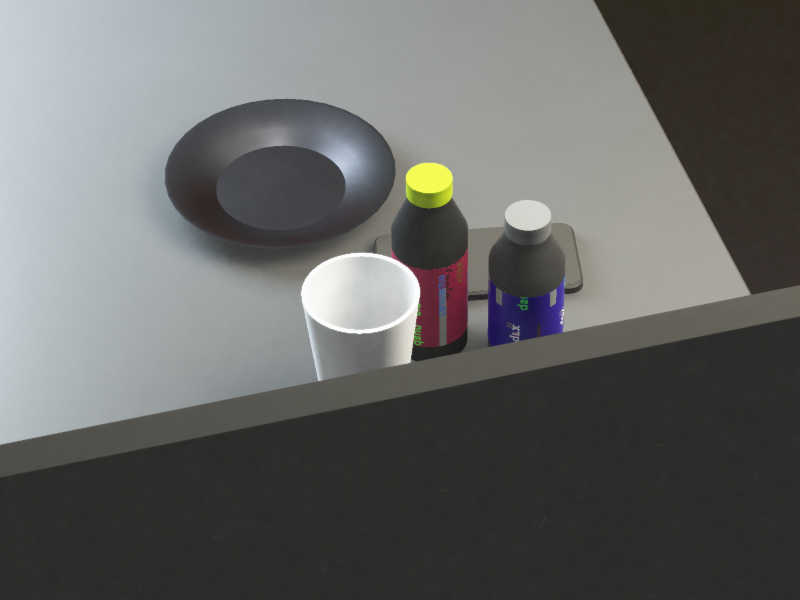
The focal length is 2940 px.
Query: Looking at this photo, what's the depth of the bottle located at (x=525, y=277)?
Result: 1.90 m.
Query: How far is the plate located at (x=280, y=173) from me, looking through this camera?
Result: 2.11 m.
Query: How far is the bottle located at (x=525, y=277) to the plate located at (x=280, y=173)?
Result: 0.28 m.
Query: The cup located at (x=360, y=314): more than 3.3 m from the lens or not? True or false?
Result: False.
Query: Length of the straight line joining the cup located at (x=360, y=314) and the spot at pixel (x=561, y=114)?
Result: 0.31 m.
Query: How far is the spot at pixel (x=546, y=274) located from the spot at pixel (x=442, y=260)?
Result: 0.07 m.
